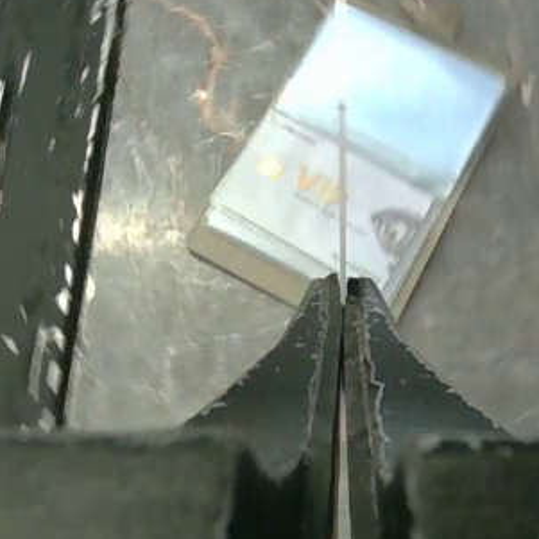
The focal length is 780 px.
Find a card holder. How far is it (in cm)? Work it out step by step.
Position in the image: (410, 115)
Endpoints: (283, 297), (414, 36)
Apparent span = sqrt((414 - 283)**2 + (297 - 36)**2) = 292 px
Real span ~ 14.4 cm
Distance from the camera = focal length * real span / apparent span = 780 * 14.4 / 292 = 38.5 cm
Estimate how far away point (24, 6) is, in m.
0.399
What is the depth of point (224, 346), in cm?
35.0
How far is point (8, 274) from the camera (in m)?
0.354
